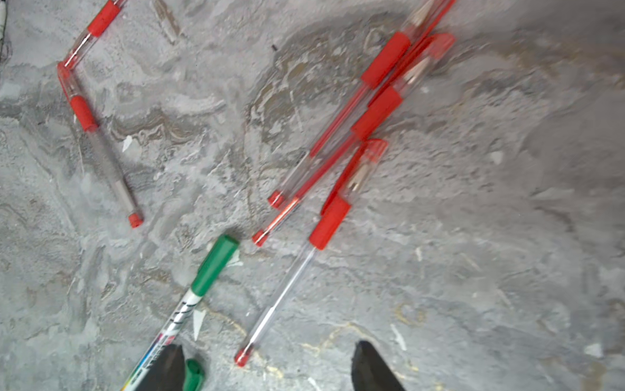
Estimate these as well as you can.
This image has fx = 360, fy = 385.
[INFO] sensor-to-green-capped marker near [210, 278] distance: 0.220 m.
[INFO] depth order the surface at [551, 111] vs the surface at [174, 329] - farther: The surface at [174, 329].
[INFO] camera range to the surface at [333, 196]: 0.202 m.
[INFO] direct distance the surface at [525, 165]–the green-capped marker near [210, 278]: 0.180 m.
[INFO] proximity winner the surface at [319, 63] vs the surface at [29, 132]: The surface at [319, 63].
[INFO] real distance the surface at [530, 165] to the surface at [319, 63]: 0.118 m.
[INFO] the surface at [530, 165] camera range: 0.181 m.
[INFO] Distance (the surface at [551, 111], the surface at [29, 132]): 0.376 m.
